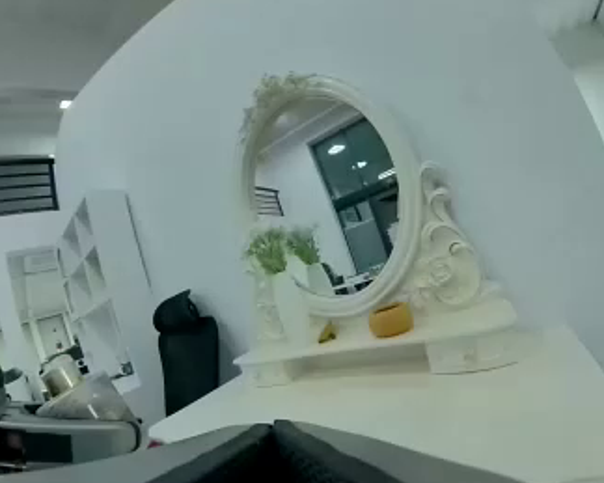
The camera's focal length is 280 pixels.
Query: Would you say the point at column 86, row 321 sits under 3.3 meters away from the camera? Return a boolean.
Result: True
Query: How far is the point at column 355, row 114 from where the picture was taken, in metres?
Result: Its depth is about 0.71 meters.
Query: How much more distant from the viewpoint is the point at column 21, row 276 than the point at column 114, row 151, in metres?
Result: It's 1.07 meters farther away.
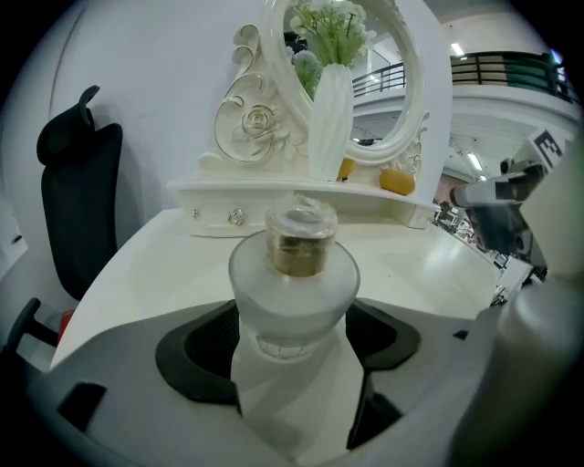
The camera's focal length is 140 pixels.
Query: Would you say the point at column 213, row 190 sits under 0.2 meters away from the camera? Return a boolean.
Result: True
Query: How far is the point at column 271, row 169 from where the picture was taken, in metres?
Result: Its depth is about 0.27 meters.
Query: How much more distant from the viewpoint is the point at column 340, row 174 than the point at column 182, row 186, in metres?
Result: It's 0.13 meters farther away.
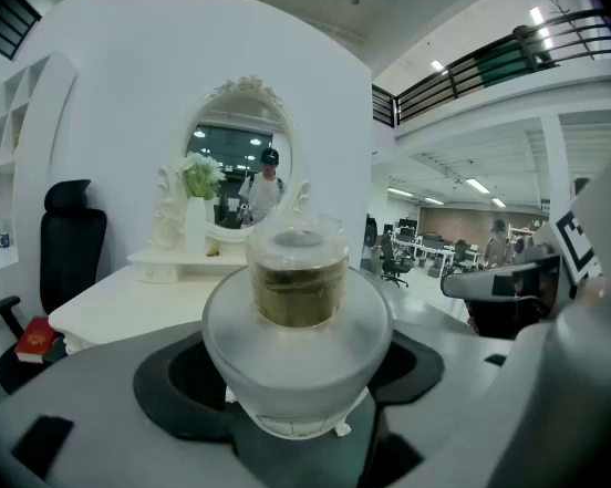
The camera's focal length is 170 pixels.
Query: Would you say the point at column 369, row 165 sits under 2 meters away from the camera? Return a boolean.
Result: True
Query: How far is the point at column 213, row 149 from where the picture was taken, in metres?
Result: Its depth is about 0.57 meters.
